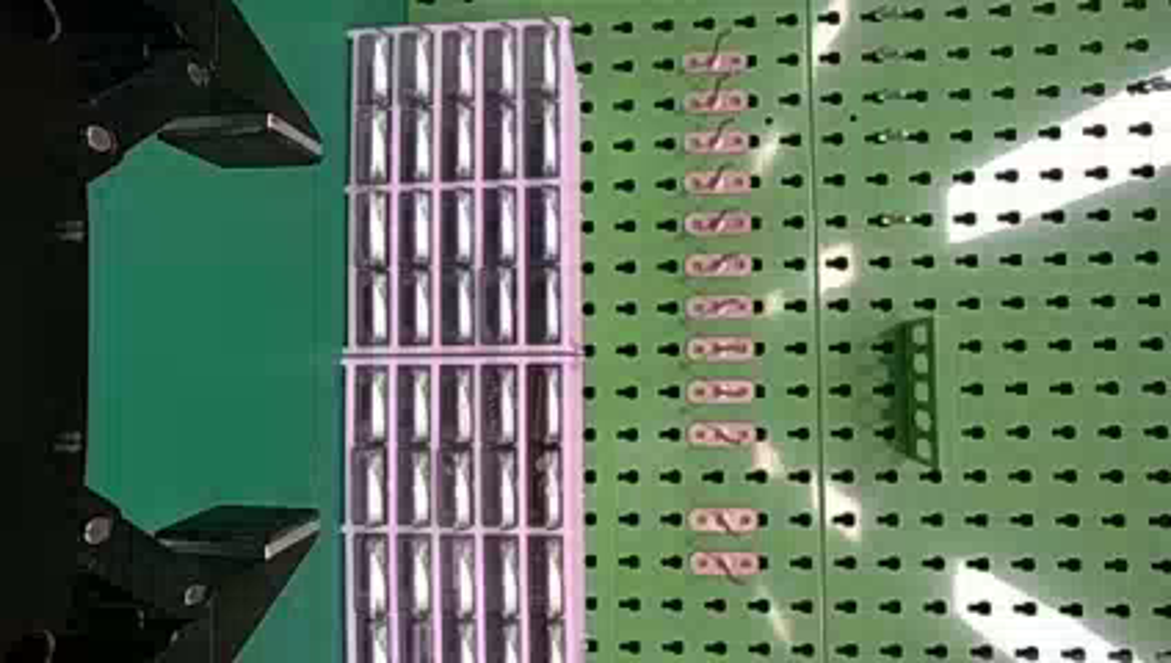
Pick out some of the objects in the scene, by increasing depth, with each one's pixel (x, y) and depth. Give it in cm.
1. pink storage organizer: [462, 531], 56.3 cm
2. green pegboard: [962, 244], 68.9 cm

